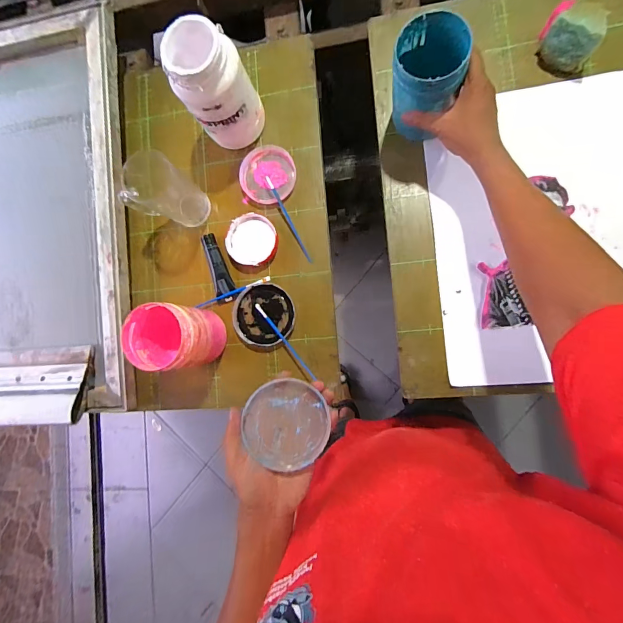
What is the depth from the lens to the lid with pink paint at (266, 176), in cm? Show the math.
Edges: (267, 145), (267, 206)
Real size across the line of sight ~ 9.9 cm
Size in pixels = 206 - 145 = 61 px
Focal length ~ 350 px
Distance from the camera = focal length * real size / size in pixels = 350 * 9.9 / 61 = 56.8 cm
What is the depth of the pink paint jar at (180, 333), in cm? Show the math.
Edges: (120, 337), (227, 337)
Real size across the line of sight ~ 15.5 cm
Size in pixels = 227 - 120 = 107 px
Distance from the camera = focal length * real size / size in pixels = 350 * 15.5 / 107 = 50.7 cm
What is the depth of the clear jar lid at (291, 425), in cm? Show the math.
Edges: (286, 377), (286, 473)
Real size across the line of sight ~ 10.1 cm
Size in pixels = 473 - 377 = 96 px
Distance from the camera = focal length * real size / size in pixels = 350 * 10.1 / 96 = 36.8 cm
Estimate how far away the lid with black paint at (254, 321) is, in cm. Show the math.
Edges: (265, 282), (265, 349)
Real size across the line of sight ~ 10.6 cm
Size in pixels = 349 - 282 = 67 px
Distance from the camera = focal length * real size / size in pixels = 350 * 10.6 / 67 = 55.4 cm
